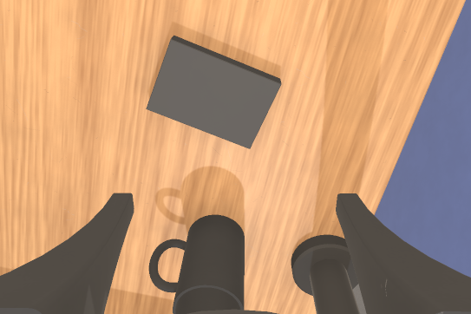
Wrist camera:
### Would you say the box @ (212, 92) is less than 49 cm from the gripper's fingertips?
yep

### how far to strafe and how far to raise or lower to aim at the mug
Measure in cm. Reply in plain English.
That's 2.7 cm left and 24.7 cm down.

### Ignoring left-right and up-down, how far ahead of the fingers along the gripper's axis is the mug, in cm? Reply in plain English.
Approximately 22.0 cm.

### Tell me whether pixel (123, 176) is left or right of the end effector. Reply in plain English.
Pretty sure it's left.

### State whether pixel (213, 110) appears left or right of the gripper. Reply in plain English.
Looks like left.

